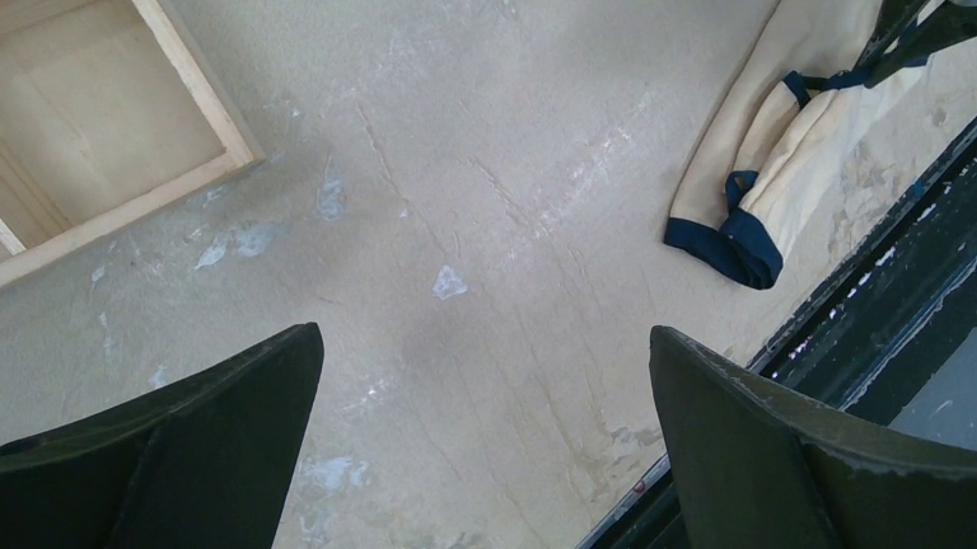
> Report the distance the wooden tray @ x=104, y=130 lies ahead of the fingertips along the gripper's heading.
9.6 cm
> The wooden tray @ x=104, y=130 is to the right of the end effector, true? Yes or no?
no
